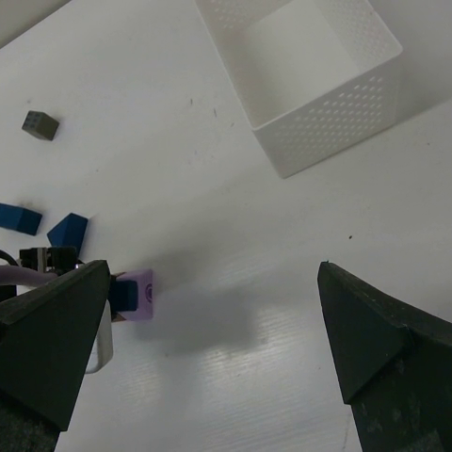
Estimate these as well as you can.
compared to the white perforated tray @ [313, 65], the dark blue block @ [8, 217] is more to the left in this shot.
In image terms, the vertical direction the dark blue block @ [8, 217] must move to reach the white perforated tray @ [313, 65] is up.
